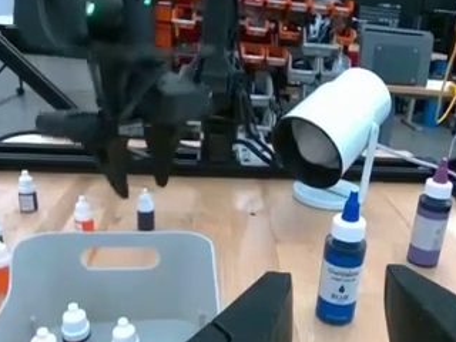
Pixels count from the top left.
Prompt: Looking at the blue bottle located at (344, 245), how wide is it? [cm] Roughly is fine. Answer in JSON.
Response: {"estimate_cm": 3}

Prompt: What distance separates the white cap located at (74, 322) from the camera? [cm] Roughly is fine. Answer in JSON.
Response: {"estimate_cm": 30}

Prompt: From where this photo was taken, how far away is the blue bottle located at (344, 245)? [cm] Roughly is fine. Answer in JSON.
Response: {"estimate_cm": 36}

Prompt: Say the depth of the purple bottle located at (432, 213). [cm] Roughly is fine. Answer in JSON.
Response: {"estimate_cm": 46}

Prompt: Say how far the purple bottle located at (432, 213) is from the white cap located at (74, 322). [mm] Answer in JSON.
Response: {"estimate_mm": 330}

